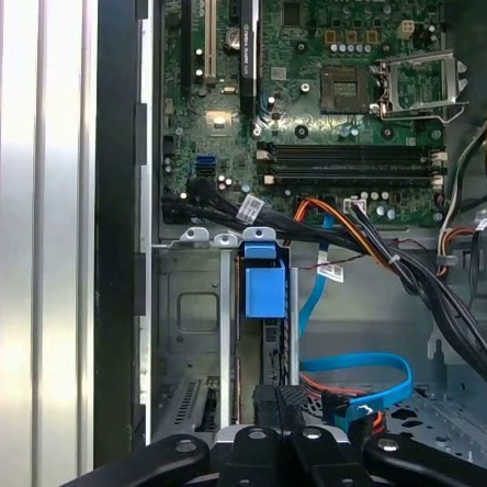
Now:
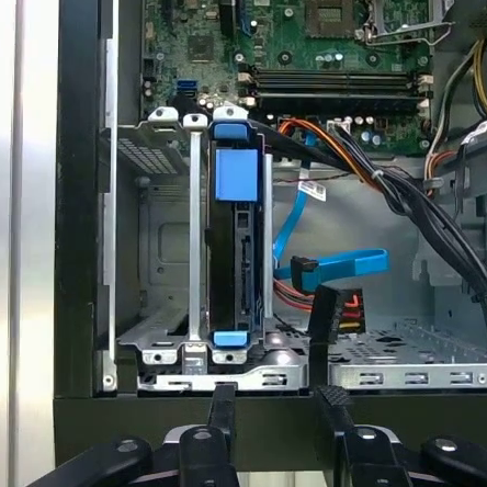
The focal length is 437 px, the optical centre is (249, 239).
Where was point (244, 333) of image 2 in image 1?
hidden
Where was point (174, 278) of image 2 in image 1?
[194, 346]
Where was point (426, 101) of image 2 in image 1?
[440, 179]
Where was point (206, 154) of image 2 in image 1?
[235, 268]
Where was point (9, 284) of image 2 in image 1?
[31, 352]
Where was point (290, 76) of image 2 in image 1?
[306, 151]
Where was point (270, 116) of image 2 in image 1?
[288, 192]
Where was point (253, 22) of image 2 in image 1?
[271, 98]
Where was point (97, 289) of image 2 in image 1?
[134, 410]
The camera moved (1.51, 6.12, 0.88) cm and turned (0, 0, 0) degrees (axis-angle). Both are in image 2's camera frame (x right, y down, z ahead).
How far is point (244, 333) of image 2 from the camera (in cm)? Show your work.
In image 1: hidden, so can't triangulate
Depth: about 21.6 cm
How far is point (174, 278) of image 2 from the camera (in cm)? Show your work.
In image 1: (194, 346)
Lens distortion: small
Corrected for the turn = (194, 346) rotated by (0, 0, 0) degrees = (194, 346)
Shift in y = 346 - 278 = 68 px
Pixels from centre = 346 - 239 = 107 px
Depth = (focal length * move down - pixels from centre * move ahead) / shift = (437 * 6.12 - 107 * 0.88) / 68 = (2674.44 - 94.16) / 68 = 2580.28 / 68 = 37.9 cm
